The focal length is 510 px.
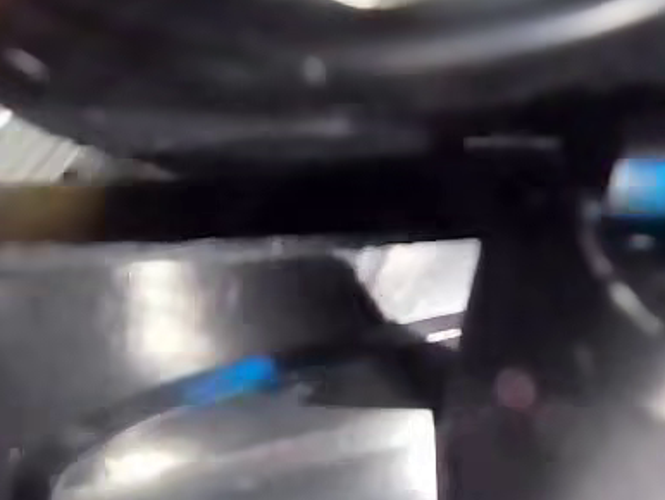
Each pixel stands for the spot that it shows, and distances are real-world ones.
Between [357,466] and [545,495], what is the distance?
48 millimetres

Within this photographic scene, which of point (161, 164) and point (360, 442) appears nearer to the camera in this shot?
point (161, 164)

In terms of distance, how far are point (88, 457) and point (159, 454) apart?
0.035 feet

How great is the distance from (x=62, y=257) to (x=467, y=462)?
2.28 inches

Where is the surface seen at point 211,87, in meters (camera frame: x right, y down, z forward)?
(-0.012, -0.016, 0.053)

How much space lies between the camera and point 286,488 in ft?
0.31

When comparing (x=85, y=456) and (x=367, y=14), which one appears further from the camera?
(x=85, y=456)

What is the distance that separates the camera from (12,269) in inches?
2.58

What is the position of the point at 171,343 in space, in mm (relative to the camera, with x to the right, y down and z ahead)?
(-25, 15, 79)

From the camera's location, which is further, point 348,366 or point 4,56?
point 348,366

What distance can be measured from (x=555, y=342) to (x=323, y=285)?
0.04 meters

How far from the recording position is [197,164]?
2.54 inches

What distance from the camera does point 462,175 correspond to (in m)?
0.07

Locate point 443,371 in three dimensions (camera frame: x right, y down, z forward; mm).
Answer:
(21, 23, 94)

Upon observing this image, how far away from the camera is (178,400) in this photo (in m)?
0.08

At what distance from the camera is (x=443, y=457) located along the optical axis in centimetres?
7.1

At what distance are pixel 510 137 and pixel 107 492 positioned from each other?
8.2cm

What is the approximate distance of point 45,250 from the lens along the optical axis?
0.06 m

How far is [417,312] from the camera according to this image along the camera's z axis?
0.282ft

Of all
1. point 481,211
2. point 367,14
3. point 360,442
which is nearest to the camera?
point 367,14

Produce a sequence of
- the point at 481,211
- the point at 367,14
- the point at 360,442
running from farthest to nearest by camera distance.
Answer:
the point at 360,442, the point at 481,211, the point at 367,14

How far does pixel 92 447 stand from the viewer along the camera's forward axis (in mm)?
81
